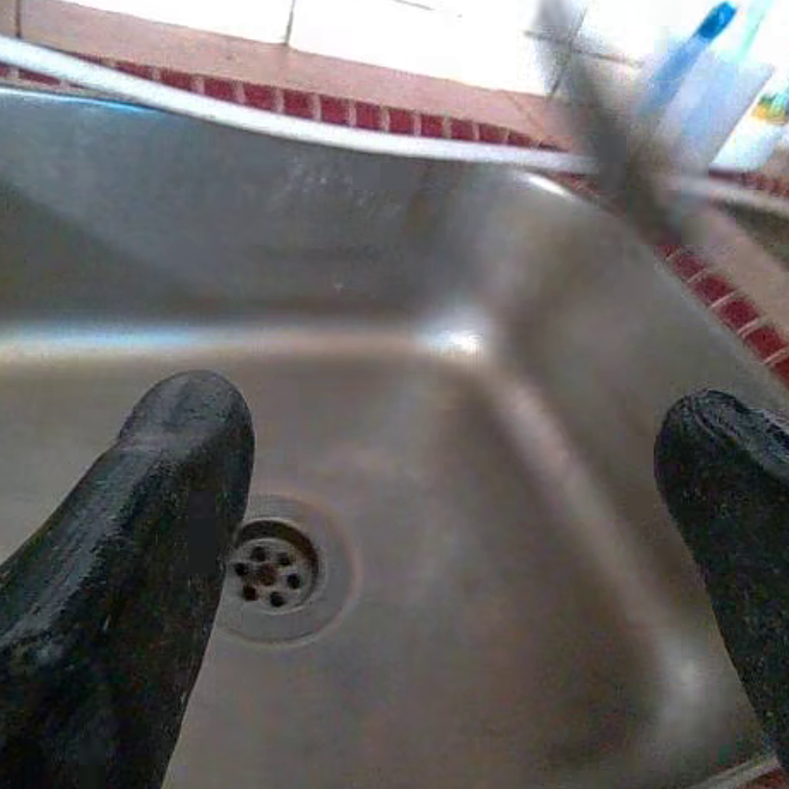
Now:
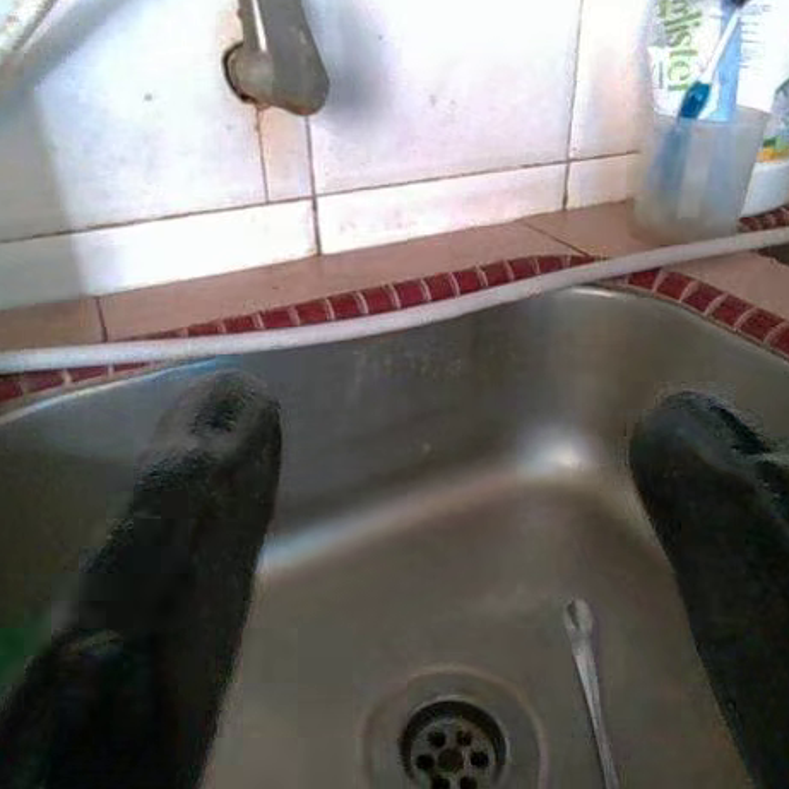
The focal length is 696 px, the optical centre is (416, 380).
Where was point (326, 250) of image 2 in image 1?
[293, 44]
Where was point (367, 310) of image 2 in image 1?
[318, 116]
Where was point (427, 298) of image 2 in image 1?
[384, 127]
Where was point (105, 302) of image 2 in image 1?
[28, 0]
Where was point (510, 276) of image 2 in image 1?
[476, 137]
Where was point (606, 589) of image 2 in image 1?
[462, 470]
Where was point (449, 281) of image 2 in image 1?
[412, 119]
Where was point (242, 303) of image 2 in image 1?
[187, 59]
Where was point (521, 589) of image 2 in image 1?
[383, 446]
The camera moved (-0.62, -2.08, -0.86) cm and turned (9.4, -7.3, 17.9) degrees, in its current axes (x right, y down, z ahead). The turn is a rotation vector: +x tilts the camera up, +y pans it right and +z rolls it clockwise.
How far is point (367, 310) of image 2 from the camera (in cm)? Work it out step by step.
In image 1: (318, 116)
Lens distortion: small
Corrected for the turn = (318, 116) rotated by (-9.4, 7.3, -17.9) degrees = (354, 268)
Parallax in y = 268 − 310 = -42 px
Pixels from centre = 268 − 380 = -112 px
Depth = (focal length × move down − pixels from centre × move ahead) / parallax = (696 × (-2.08) − (-112) × (-0.86)) / (-42) = (-1447.68 − 96.32) / (-42) = -1544 / (-42) = 36.8 cm
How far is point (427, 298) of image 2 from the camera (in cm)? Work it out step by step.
In image 1: (384, 127)
Lens distortion: small
Corrected for the turn = (384, 127) rotated by (-9.4, 7.3, -17.9) degrees = (415, 257)
Parallax in y = 257 − 298 = -41 px
Pixels from centre = 257 − 380 = -123 px
Depth = (focal length × move down − pixels from centre × move ahead) / parallax = (696 × (-2.08) − (-123) × (-0.86)) / (-41) = (-1447.68 − 105.78) / (-41) = -1553.46 / (-41) = 37.9 cm
